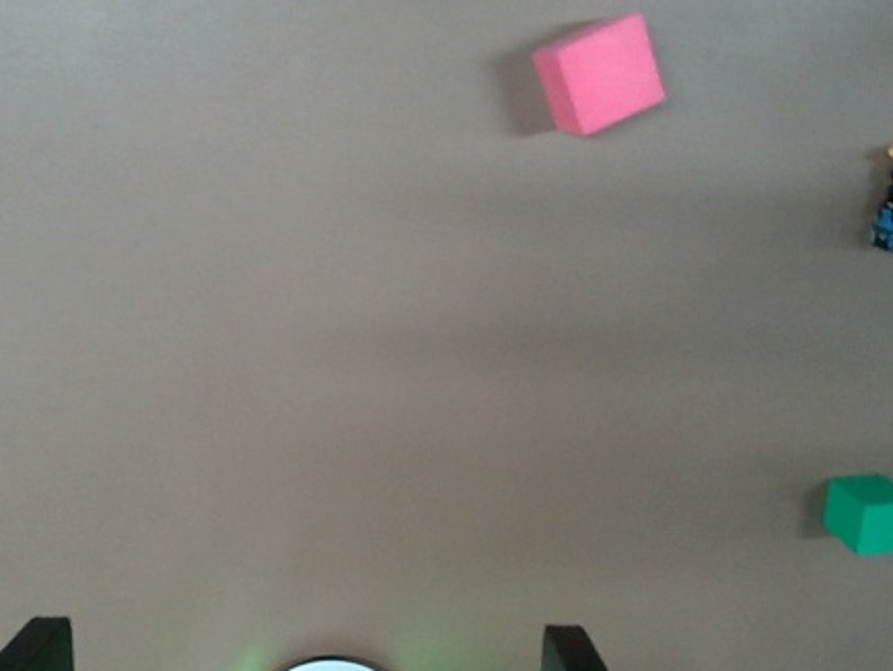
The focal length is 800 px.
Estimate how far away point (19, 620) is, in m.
0.720
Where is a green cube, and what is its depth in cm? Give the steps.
Pixel: (871, 513)
Endpoints: (871, 476), (871, 554)
Apparent size = 554 − 476 = 78 px
Physical size ≈ 6.8 cm
Depth = focal length × physical size / apparent size = 800 × 6.8 / 78 = 69.7 cm
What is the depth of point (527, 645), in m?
0.757
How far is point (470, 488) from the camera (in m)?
0.695
